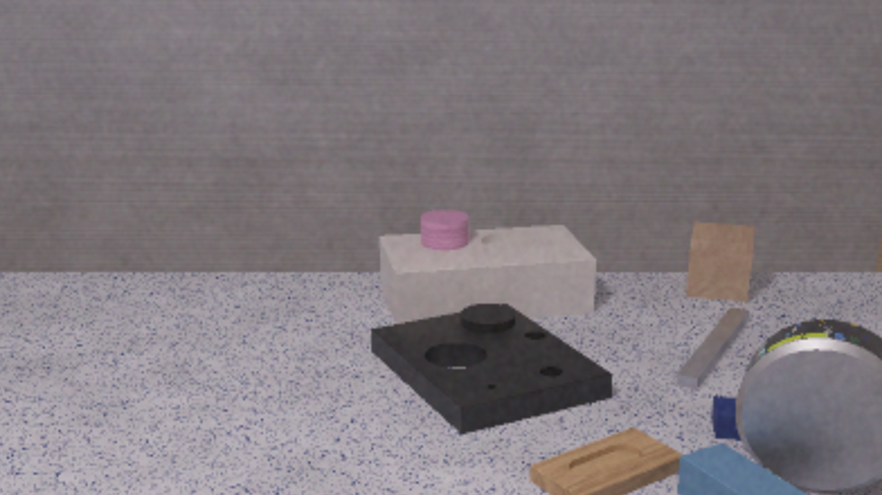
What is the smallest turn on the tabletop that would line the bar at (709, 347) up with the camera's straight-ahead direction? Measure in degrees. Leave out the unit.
29

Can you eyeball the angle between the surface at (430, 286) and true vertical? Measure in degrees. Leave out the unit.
0

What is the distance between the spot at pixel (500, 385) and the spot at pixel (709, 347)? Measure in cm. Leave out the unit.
15.8

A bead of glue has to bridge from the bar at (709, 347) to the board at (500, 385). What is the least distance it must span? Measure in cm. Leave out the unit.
4.6

